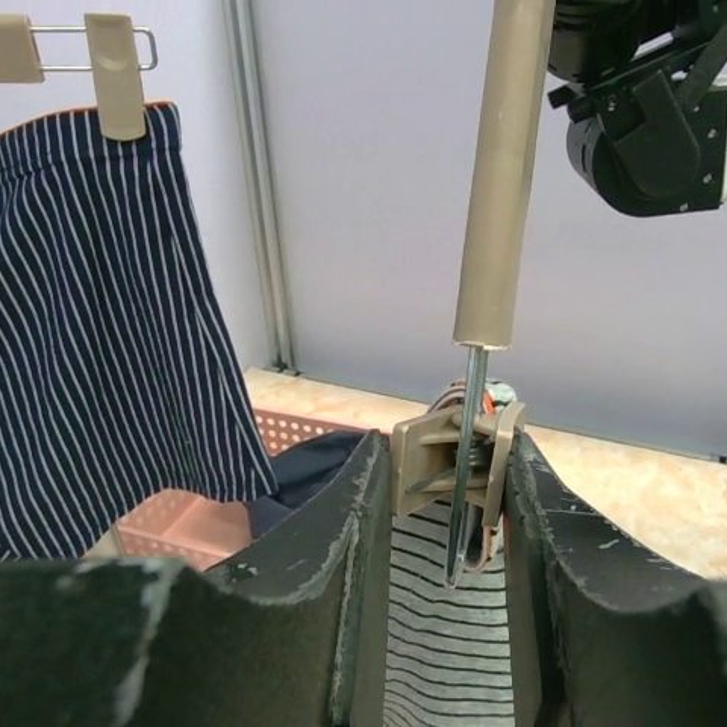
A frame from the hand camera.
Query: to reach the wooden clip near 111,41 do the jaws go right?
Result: No.
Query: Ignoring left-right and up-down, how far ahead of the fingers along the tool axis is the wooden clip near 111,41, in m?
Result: 0.252
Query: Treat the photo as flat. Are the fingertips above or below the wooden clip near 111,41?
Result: Below.
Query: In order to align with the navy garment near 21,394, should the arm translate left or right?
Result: left
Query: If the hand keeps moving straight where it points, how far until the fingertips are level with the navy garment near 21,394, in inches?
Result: 5.5
